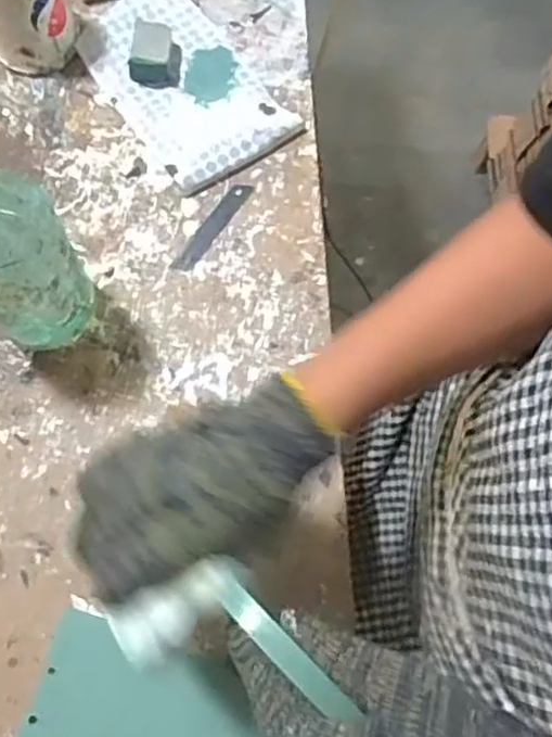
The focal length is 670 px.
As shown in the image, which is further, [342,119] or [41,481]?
[342,119]

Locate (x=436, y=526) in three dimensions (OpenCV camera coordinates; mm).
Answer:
(105, 104, 455)

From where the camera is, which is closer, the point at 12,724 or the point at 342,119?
the point at 12,724

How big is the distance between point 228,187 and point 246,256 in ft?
0.23

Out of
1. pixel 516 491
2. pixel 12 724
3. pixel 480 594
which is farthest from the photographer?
pixel 12 724

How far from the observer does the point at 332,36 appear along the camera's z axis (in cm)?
170.5

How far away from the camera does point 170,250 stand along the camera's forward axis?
56.8 cm

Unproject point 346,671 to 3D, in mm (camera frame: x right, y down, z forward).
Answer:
(33, 143, 325)

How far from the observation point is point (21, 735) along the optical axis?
45.3 centimetres

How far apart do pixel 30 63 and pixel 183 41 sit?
5.71 inches

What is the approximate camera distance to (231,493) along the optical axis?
1.037ft

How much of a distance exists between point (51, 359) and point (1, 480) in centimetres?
10.1

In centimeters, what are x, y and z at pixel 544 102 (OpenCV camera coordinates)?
(48.9, -48.7, 125.7)

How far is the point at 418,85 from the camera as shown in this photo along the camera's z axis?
1.75 metres

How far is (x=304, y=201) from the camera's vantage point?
1.918 ft

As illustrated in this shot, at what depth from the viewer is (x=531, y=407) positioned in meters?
0.31

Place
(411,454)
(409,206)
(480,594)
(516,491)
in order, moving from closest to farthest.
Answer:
(516,491) < (480,594) < (411,454) < (409,206)

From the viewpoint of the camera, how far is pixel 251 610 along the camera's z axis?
12.21 inches

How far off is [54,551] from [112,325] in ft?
0.60

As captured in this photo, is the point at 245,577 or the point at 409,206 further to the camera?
the point at 409,206

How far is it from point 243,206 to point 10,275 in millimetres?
236

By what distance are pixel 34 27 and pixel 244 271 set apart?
0.954ft

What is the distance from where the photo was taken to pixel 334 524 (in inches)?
19.93
